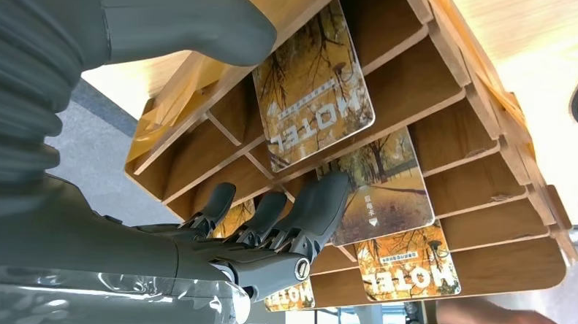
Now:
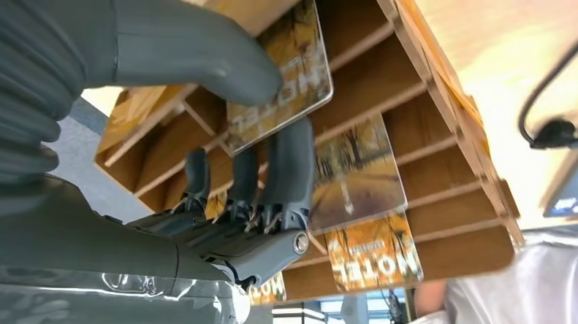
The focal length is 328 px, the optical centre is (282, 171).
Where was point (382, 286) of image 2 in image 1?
[415, 298]
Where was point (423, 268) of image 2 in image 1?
[461, 282]
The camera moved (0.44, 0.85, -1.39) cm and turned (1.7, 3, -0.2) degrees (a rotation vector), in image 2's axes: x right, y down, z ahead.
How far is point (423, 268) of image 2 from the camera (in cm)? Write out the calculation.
In image 1: (461, 282)
Lens distortion: small
With the camera's turn undone = (461, 282) rotated by (-1.7, -3, 0.2) degrees = (441, 290)
Shift in y = 290 - 268 = 22 px
Pixels from centre = 290 - 171 = 119 px
Depth = (focal length × move down - pixels from centre × move ahead) / shift = (328 × 0.85 - 119 × (-1.39)) / 22 = (278.8 - (-165.41)) / 22 = 444.21 / 22 = 20.2 cm
